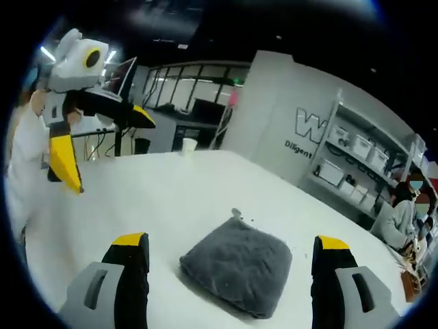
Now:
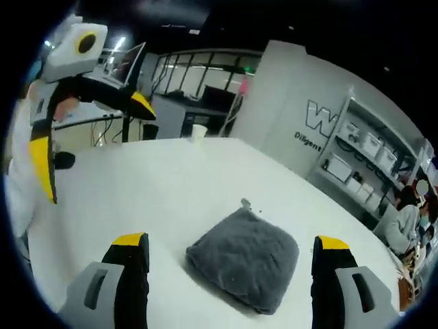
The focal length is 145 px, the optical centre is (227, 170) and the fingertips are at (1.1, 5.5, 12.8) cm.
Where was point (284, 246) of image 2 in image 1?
[276, 252]
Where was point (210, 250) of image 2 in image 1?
[203, 259]
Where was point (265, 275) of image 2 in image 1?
[259, 280]
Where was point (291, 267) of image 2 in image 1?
[284, 272]
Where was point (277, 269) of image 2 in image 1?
[270, 274]
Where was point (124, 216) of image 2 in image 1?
[119, 227]
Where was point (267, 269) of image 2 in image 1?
[260, 274]
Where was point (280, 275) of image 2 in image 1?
[273, 279]
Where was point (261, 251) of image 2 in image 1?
[253, 258]
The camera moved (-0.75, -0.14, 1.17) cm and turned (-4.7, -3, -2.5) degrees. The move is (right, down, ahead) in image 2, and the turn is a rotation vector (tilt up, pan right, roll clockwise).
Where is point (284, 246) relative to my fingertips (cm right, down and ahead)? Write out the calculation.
Same point in image 1: (276, 252)
Lens distortion: too large to triangulate
Depth by eye ≈ 22.9 cm
Right of the camera ≈ 10.7 cm
Down from the camera ≈ 14.2 cm
Offset = (right, down, depth) − fingertips = (10.7, 14.2, 22.9) − (1.1, 5.5, 12.8) = (9.6, 8.7, 10.1) cm
Between the fingers? no
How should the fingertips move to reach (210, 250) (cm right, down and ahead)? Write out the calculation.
Same point in image 1: (203, 259)
Lens distortion: too large to triangulate
Depth by eye ≈ 19.5 cm
Right of the camera ≈ -2.5 cm
Down from the camera ≈ 12.1 cm
Offset = (right, down, depth) − fingertips = (-2.5, 12.1, 19.5) − (1.1, 5.5, 12.8) = (-3.6, 6.6, 6.7) cm
Between the fingers? no
